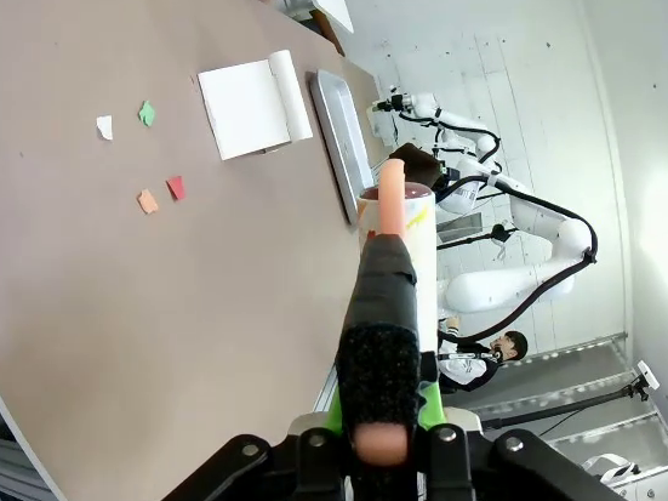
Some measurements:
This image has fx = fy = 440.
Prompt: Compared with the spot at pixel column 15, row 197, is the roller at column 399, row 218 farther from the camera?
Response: no

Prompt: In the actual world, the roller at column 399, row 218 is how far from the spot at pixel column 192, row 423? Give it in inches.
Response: They're about 10.4 in apart.

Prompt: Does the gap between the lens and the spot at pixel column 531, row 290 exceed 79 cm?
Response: yes

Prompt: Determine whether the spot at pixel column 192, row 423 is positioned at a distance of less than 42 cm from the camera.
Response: yes

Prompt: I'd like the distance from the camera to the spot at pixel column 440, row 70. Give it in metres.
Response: 3.649 m, roughly.

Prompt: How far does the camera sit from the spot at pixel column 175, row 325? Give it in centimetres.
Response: Approximately 34.4 cm.

